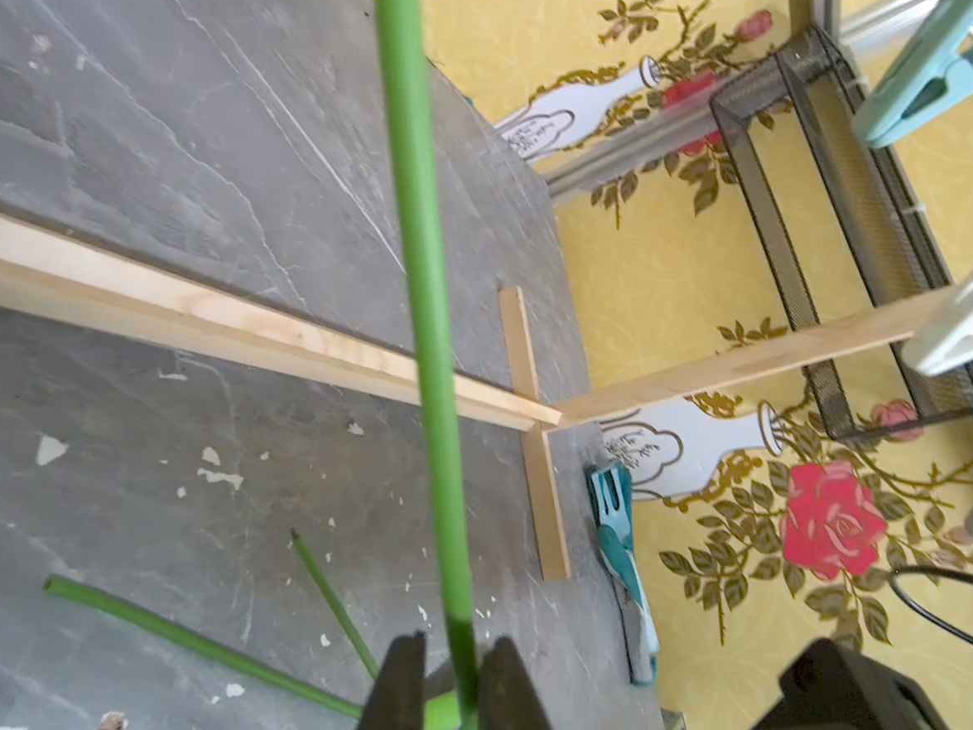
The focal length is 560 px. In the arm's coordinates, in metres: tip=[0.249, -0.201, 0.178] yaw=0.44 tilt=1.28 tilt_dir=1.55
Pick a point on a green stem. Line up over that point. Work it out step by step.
Green stem: at (77, 592)
Spot straight below the gripper: (2, 694)
Error right in the image ≈ 0.012 m
Error up in the image ≈ 0.031 m
Image right, in the arm's axes = (cos(yaw), sin(yaw)) = (cos(0.44), sin(0.44)) = (0.905, 0.426)
Image up, in the arm's axes = (-sin(yaw), cos(yaw)) = (-0.426, 0.905)
Move = error right × image right + error up × image up = 0.012 × (0.905, 0.426) + 0.031 × (-0.426, 0.905) = (-0.002, 0.033) m
New position = tip + move = (0.249, -0.201) + (-0.002, 0.033) = (0.247, -0.168) m
Length of the move = √((-0.002)² + 0.033²) = 0.033 m
Lined up to begin with (within 0.02 m)? 0.033 ≥ 0.02, so no
